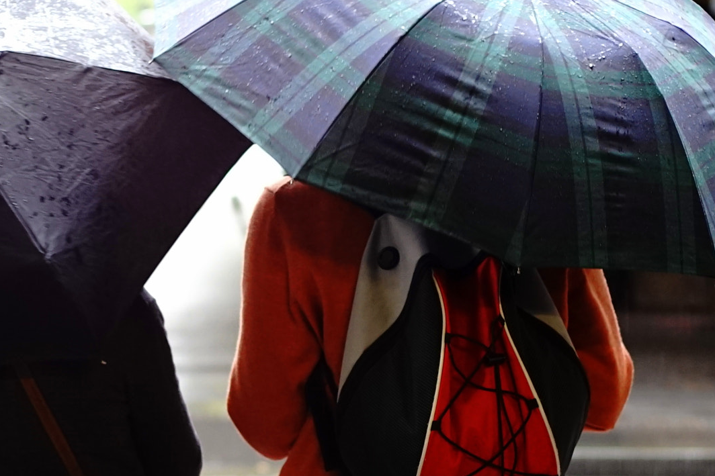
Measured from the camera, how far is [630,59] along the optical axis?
275 cm

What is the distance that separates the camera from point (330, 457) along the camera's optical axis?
273cm

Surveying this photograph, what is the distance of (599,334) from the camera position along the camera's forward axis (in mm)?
2949

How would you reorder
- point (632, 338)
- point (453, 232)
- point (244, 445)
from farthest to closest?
point (632, 338)
point (244, 445)
point (453, 232)

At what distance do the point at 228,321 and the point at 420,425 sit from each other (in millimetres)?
15799

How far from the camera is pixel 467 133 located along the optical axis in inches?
101

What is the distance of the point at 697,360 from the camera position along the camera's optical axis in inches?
589

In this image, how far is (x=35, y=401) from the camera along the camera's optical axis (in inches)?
103

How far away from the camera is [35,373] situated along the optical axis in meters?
2.65

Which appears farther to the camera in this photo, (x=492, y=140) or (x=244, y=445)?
(x=244, y=445)

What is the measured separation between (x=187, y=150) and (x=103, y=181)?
17 cm

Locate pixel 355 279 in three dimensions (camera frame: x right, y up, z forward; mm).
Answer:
(-4, -66, 2706)

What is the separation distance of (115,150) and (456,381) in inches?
25.0

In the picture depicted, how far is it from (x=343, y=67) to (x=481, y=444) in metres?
0.62

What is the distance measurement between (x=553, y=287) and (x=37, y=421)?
35.4 inches

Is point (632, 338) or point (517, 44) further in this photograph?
point (632, 338)

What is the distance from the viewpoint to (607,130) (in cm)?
267

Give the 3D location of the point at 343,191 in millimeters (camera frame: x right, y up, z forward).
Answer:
(-20, 69, 2492)

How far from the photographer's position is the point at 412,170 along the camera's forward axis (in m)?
2.53

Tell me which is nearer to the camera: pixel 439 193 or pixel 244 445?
pixel 439 193

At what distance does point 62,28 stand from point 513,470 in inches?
40.0

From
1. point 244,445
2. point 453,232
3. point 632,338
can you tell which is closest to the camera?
point 453,232

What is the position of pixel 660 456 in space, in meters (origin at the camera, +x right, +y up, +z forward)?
(1.78, -1.29, 10.03)
